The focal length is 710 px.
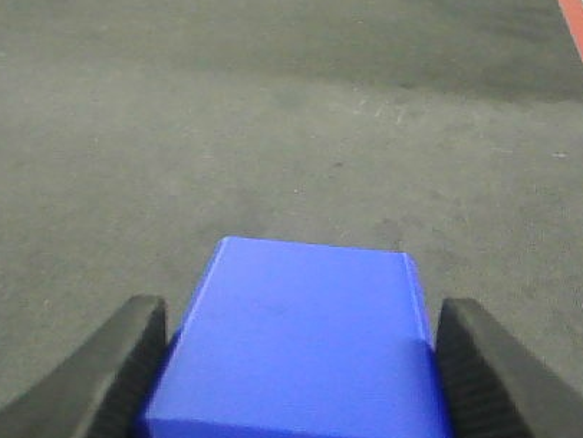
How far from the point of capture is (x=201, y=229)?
1.623ft

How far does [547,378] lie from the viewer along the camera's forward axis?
0.315 ft

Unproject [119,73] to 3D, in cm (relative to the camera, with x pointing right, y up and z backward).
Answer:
(-15.8, 13.4, -65.0)

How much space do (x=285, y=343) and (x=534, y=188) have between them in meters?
0.482

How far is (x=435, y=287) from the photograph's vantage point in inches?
18.25

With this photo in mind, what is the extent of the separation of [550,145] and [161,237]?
33.8cm

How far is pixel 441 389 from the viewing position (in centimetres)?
10.7

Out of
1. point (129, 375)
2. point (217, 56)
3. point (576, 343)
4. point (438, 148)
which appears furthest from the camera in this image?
point (217, 56)

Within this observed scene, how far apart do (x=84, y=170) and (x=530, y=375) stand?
0.484 metres

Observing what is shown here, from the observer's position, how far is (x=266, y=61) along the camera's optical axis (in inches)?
27.09

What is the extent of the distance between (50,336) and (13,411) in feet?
1.141

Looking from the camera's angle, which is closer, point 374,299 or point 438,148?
point 374,299

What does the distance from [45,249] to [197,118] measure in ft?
0.610

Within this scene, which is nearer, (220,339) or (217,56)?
(220,339)

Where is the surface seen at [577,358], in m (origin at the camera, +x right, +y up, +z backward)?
(0.169, -0.082, -0.425)

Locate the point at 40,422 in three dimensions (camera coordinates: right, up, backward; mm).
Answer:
(-28, -23, -83)

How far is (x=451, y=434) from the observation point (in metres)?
0.098

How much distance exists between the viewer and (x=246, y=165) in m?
0.554

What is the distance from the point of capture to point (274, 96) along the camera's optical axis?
0.637 metres

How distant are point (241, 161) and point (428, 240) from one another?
15.9 centimetres

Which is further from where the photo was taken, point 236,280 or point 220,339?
point 236,280

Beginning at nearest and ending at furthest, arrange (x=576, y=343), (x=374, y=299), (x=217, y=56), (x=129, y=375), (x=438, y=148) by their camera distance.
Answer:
1. (x=129, y=375)
2. (x=374, y=299)
3. (x=576, y=343)
4. (x=438, y=148)
5. (x=217, y=56)

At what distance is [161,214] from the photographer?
1.653ft
